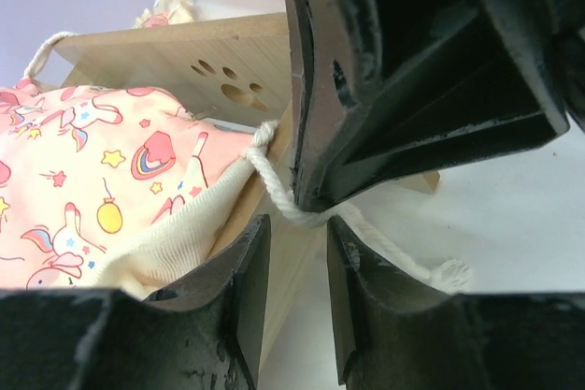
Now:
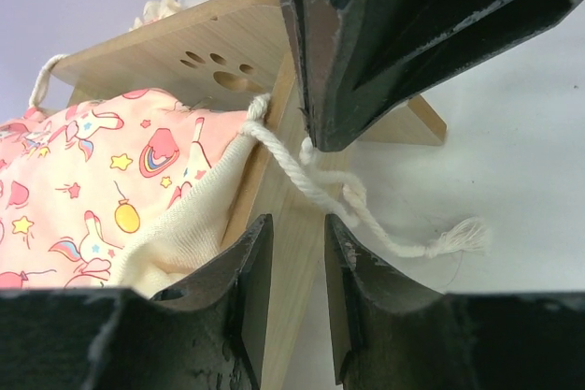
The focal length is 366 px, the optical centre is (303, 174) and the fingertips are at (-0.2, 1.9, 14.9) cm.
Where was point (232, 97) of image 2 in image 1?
[235, 109]
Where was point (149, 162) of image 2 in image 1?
[142, 163]
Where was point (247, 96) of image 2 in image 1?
[250, 112]
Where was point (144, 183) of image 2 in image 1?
[133, 185]
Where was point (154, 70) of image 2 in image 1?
[161, 68]
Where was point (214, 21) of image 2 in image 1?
[235, 40]
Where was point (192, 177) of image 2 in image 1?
[187, 192]
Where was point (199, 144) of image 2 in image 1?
[199, 159]
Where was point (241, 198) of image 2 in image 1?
[232, 221]
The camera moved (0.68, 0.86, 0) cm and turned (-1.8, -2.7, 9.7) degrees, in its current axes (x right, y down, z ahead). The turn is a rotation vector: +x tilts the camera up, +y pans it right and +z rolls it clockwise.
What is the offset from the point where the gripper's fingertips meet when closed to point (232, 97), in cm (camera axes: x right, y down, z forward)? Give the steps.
Same point in image 1: (235, 109)
Lens distortion: small
Corrected for the turn = (235, 109) rotated by (1.8, 2.7, -9.7) degrees = (241, 109)
Disparity in y = 109 − 97 = 12 px
Pixels from centre = 109 − 174 = -65 px
Depth = (focal length × move down − pixels from centre × move ahead) ÷ disparity = (366 × 0.86 − (-65) × 0) ÷ 12 = (314.76 − 0) ÷ 12 = 314.76 ÷ 12 = 26.2 cm
Right of the camera = (x − centre x) × depth ÷ focal length = (232 − 303) × 26.2 ÷ 366 = -5.1 cm
Down from the camera = (y − centre y) × depth ÷ focal length = (97 − 174) × 26.2 ÷ 366 = -5.5 cm
Offset = (right, down, depth) − fingertips = (-5.1, -5.5, 26.2) − (-0.2, 1.9, 14.9) = (-4.9, -7.4, 11.3) cm
If I closed now, would that point be between the fingertips? no
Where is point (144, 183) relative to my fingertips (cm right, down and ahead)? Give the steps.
Same point in image 1: (133, 185)
Lens distortion: small
Corrected for the turn = (133, 185) rotated by (1.8, 2.7, -9.7) degrees = (157, 200)
Disparity in y = 200 − 183 = 17 px
Pixels from centre = 200 − 174 = 26 px
Depth = (focal length × move down − pixels from centre × move ahead) ÷ disparity = (366 × 0.86 − 26 × 0) ÷ 17 = (314.76 − 0) ÷ 17 = 314.76 ÷ 17 = 18.5 cm
Right of the camera = (x − centre x) × depth ÷ focal length = (144 − 303) × 18.5 ÷ 366 = -8.0 cm
Down from the camera = (y − centre y) × depth ÷ focal length = (183 − 174) × 18.5 ÷ 366 = 0.5 cm
Offset = (right, down, depth) − fingertips = (-8.0, 0.5, 18.5) − (-0.2, 1.9, 14.9) = (-7.8, -1.4, 3.6) cm
If I closed now, would that point be between the fingertips? no
